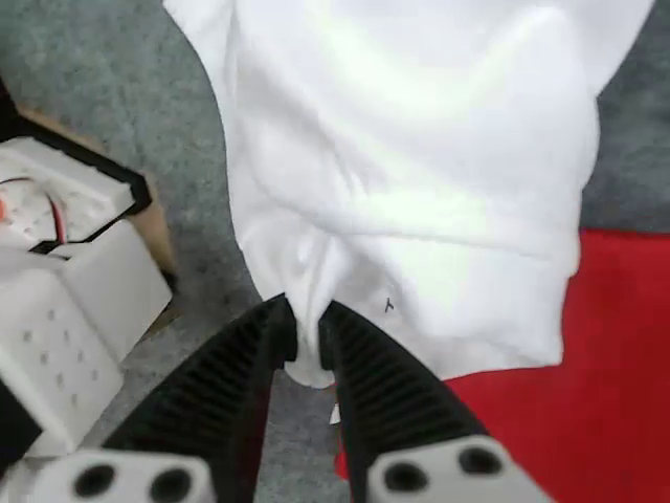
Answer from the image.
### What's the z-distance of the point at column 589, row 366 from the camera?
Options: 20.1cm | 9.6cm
20.1cm

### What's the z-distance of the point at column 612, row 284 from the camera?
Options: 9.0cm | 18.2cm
18.2cm

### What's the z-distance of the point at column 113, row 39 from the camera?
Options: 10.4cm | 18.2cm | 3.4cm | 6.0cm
18.2cm

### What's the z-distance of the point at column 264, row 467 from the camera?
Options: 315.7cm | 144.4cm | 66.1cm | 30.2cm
30.2cm

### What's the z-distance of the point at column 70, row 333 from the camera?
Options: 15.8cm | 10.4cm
15.8cm

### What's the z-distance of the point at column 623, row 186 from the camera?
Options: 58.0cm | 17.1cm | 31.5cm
17.1cm

